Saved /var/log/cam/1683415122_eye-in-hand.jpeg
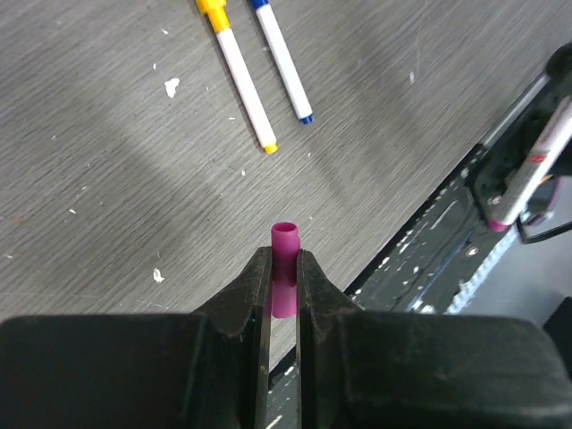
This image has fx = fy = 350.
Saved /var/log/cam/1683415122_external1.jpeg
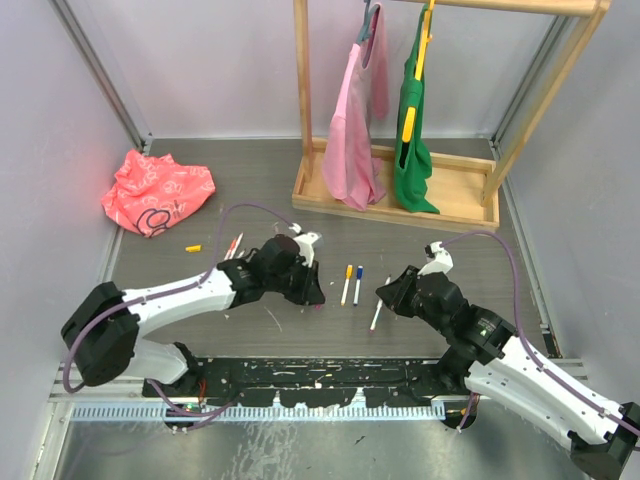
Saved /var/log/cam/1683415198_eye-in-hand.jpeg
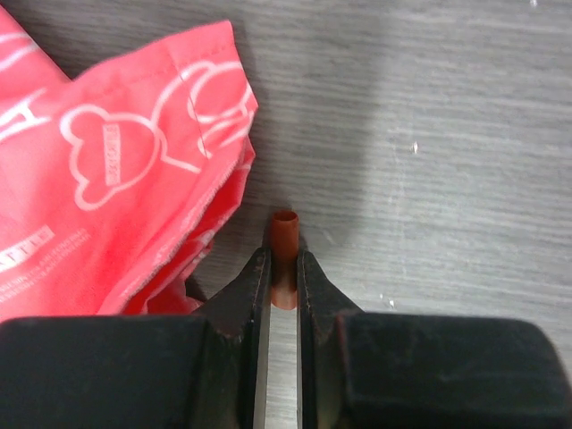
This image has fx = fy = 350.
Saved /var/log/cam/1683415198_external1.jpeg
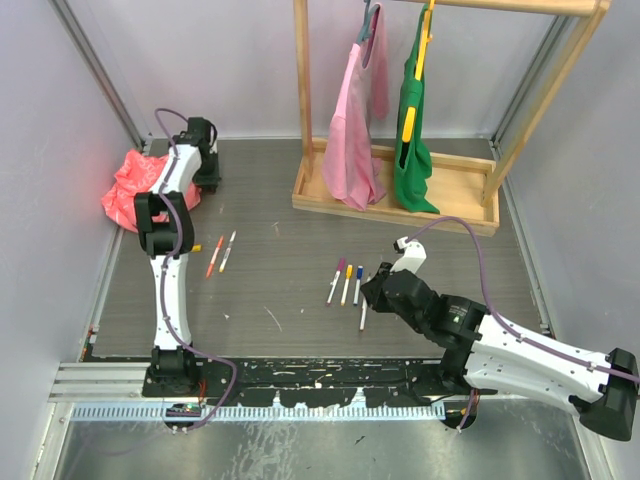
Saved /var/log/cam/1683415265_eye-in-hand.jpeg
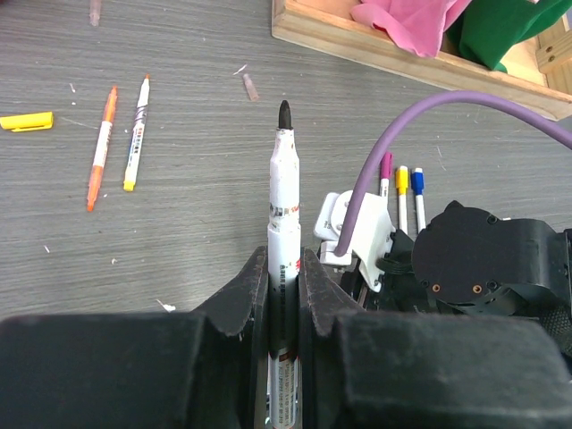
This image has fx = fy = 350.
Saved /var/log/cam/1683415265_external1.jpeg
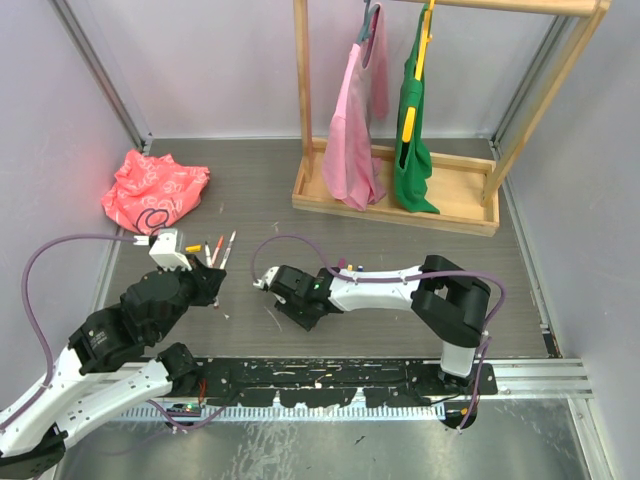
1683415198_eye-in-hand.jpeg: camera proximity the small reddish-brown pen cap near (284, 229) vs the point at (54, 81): the point at (54, 81)
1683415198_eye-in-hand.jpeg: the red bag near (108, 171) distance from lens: 9.8 cm
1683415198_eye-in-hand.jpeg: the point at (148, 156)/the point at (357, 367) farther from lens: the point at (148, 156)
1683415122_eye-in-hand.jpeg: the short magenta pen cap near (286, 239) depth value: 13.9 cm
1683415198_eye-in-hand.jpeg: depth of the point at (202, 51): 10.0 cm
